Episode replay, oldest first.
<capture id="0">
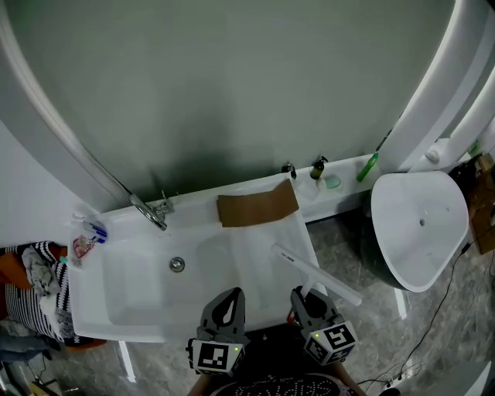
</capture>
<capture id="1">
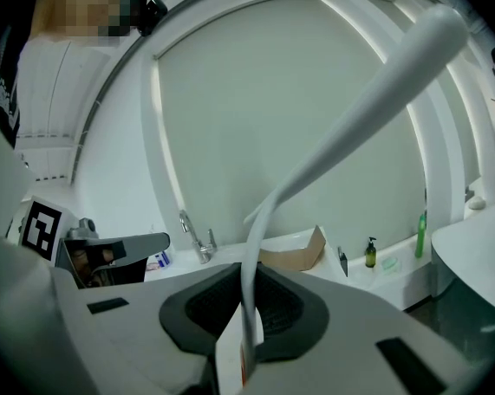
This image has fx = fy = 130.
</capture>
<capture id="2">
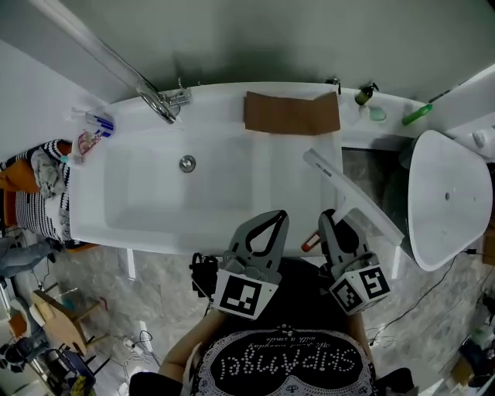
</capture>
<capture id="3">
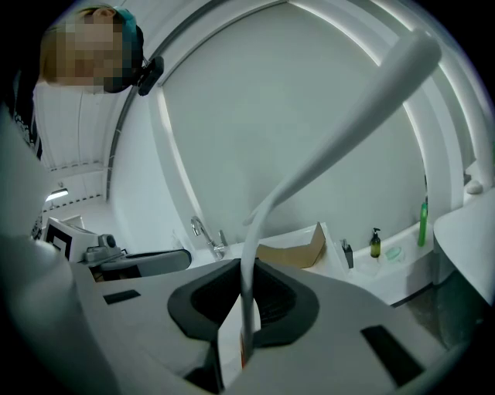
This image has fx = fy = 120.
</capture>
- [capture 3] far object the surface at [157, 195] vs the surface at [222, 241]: the surface at [157, 195]
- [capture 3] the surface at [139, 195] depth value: 946 mm
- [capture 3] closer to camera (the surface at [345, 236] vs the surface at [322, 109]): the surface at [322, 109]
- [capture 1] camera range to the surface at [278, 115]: 589 mm
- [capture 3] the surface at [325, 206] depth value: 547 mm
